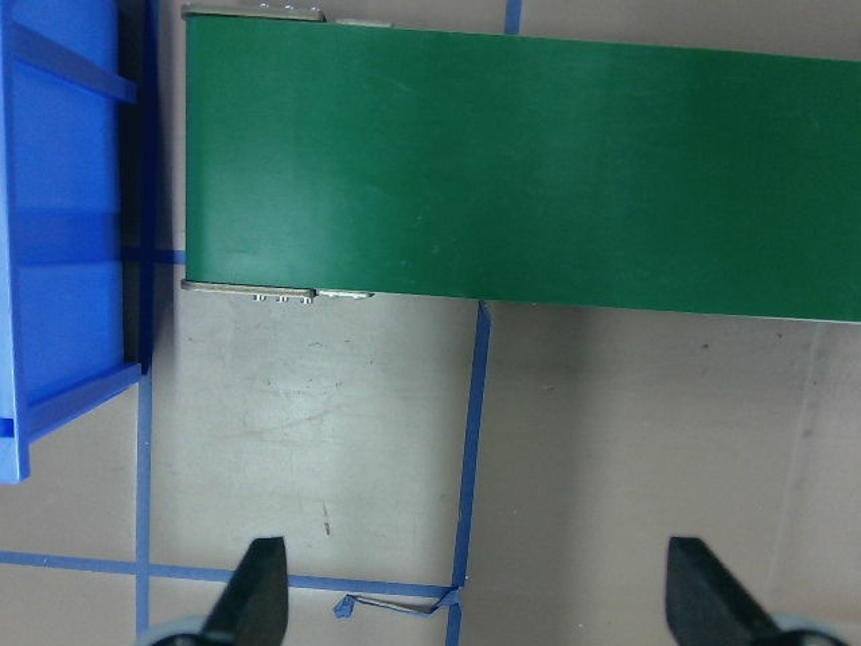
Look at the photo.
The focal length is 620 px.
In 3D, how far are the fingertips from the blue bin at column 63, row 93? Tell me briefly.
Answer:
The blue bin at column 63, row 93 sits 0.347m from the gripper's fingertips.
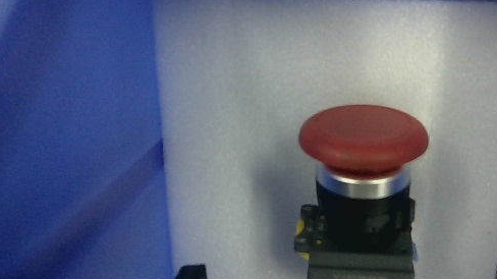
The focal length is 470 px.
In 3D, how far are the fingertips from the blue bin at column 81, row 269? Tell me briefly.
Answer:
The blue bin at column 81, row 269 sits 0.082m from the gripper's fingertips.
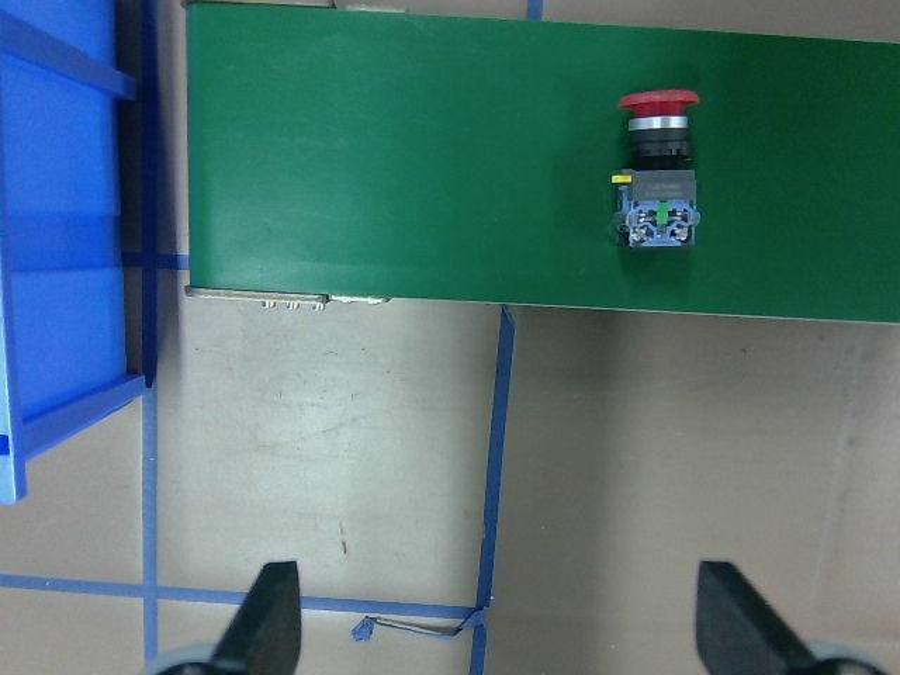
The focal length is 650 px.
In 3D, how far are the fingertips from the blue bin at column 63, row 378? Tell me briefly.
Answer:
The blue bin at column 63, row 378 sits 0.308m from the gripper's fingertips.
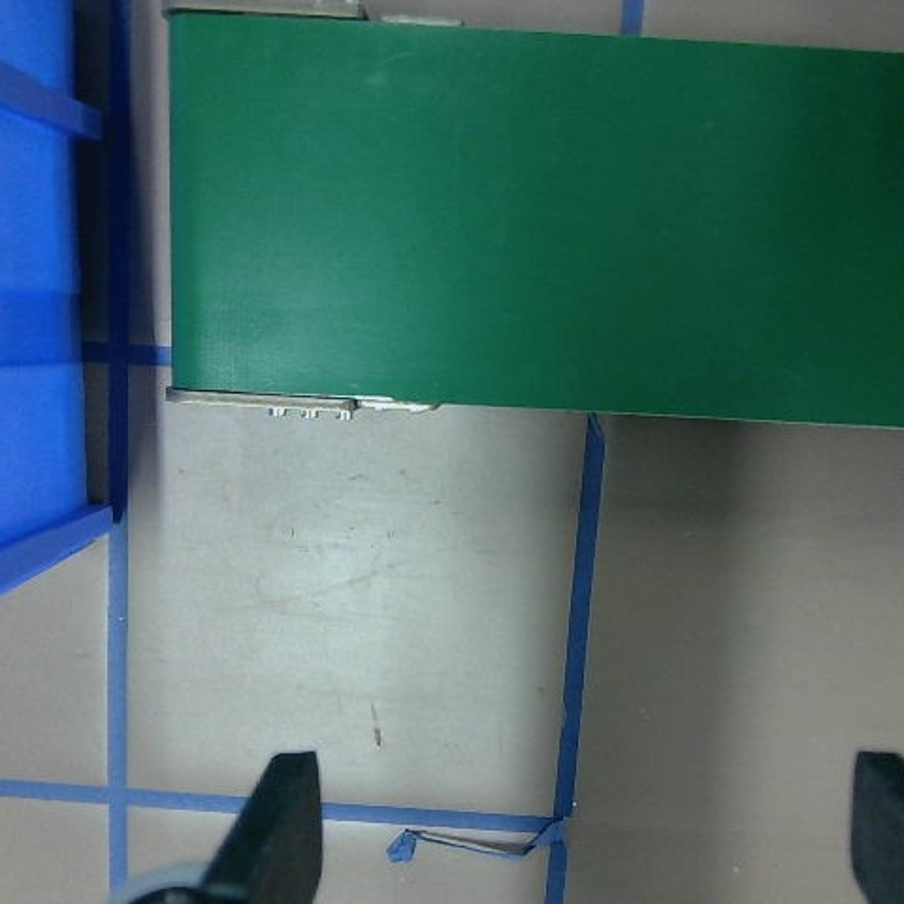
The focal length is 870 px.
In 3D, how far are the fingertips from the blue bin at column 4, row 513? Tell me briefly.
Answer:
The blue bin at column 4, row 513 sits 0.310m from the gripper's fingertips.
